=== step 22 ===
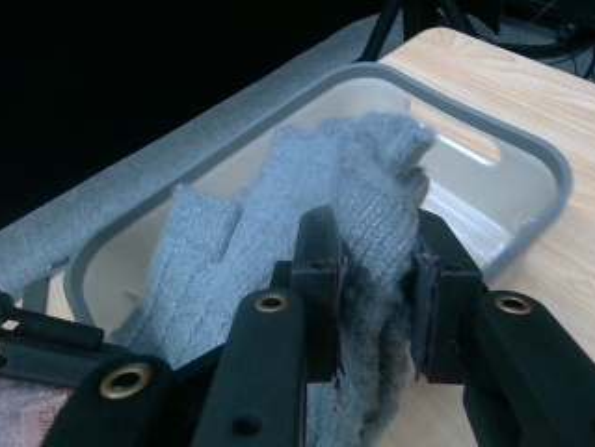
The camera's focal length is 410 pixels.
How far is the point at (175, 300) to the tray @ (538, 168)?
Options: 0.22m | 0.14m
0.22m
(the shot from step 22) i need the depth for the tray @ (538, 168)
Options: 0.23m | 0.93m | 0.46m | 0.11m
0.23m
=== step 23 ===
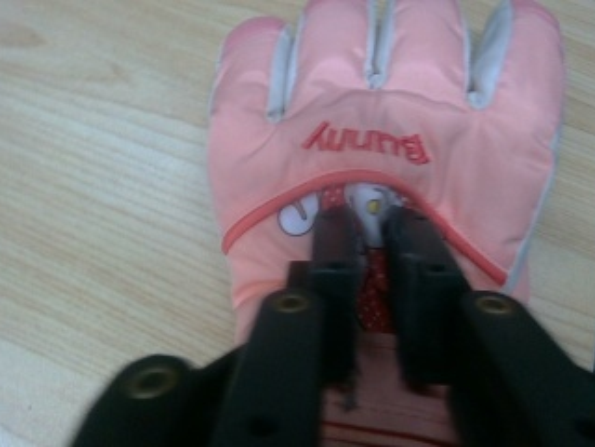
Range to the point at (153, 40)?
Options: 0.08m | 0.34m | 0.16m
0.16m
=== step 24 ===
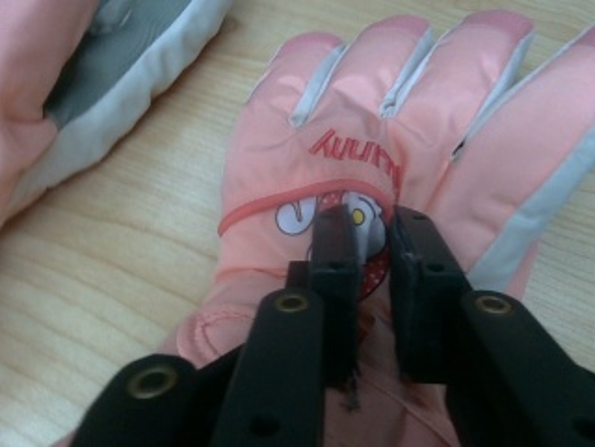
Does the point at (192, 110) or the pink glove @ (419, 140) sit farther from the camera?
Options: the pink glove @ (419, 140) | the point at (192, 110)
the point at (192, 110)
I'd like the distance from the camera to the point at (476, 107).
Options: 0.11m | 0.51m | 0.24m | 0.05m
0.11m
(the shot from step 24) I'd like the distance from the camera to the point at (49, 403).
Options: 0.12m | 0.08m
0.12m
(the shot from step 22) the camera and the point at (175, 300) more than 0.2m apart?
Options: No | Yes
No
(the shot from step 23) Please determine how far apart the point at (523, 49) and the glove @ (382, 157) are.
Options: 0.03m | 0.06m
0.06m
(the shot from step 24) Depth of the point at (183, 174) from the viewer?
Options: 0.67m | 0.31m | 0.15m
0.15m
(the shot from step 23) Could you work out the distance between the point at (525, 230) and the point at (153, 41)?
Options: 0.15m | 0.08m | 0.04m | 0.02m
0.15m
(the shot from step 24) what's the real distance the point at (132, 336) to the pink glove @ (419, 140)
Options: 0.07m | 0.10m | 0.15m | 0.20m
0.10m
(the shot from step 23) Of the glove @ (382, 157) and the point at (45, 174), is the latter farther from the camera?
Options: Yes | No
Yes
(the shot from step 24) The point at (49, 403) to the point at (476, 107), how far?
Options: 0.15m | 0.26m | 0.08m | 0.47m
0.15m
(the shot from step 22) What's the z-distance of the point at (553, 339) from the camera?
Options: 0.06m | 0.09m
0.06m
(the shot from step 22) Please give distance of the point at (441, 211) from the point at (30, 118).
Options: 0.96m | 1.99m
0.96m
